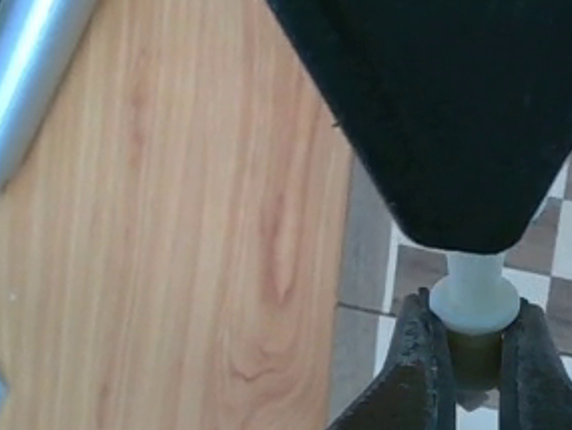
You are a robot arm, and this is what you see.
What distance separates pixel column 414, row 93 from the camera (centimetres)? 7 cm
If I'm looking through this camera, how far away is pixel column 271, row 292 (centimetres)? 40 cm
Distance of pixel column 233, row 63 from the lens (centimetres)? 39 cm
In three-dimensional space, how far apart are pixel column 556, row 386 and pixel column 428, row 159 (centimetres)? 4 cm
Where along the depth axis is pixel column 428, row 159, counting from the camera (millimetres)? 79 mm
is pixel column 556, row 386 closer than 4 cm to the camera No
